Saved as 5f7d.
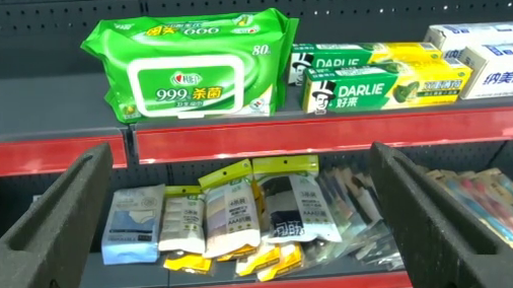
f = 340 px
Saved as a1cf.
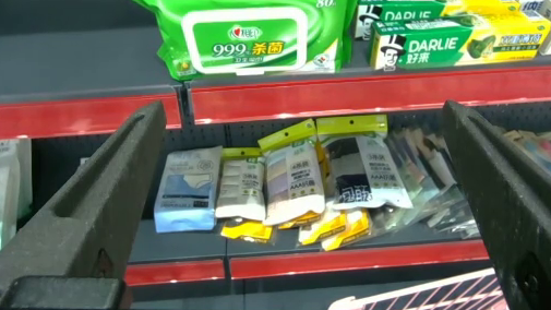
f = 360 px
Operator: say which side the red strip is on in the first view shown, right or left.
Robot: left
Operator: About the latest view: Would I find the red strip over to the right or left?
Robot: left
